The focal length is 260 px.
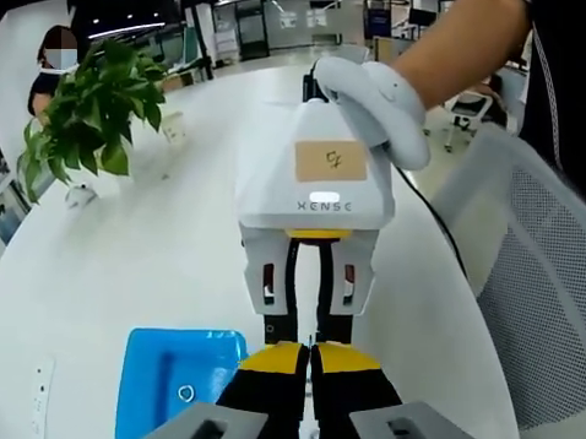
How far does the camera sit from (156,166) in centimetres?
57.3

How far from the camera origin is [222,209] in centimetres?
40.7

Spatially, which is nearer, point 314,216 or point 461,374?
point 314,216

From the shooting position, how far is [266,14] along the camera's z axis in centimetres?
455.6

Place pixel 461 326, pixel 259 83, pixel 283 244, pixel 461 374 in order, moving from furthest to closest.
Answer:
pixel 259 83
pixel 461 326
pixel 461 374
pixel 283 244

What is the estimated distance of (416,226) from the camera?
0.330m

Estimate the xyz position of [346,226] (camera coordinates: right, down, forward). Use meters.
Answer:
(0.019, 0.002, 0.093)

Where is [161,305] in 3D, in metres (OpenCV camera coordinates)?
(-0.167, 0.107, 0.283)

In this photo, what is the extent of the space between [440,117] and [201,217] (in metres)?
2.834

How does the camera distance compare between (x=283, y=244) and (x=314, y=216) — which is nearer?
(x=314, y=216)

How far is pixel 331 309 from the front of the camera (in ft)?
0.520

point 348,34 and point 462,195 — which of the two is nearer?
point 462,195

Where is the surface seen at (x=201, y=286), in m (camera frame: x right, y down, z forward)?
(-0.114, 0.082, 0.301)

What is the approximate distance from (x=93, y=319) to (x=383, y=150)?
40.3 centimetres

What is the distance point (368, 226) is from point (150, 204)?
0.473 metres

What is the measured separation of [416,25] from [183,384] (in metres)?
5.412

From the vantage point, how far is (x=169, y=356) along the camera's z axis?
8.98 inches

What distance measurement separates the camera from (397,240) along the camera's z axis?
31.6 cm

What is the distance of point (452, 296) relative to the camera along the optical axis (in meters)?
0.244

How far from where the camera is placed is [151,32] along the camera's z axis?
4.029 metres

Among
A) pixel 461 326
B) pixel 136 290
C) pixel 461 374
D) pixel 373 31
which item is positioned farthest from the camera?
pixel 373 31

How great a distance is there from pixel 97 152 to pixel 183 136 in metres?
0.280

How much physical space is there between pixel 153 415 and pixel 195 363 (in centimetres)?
7.8
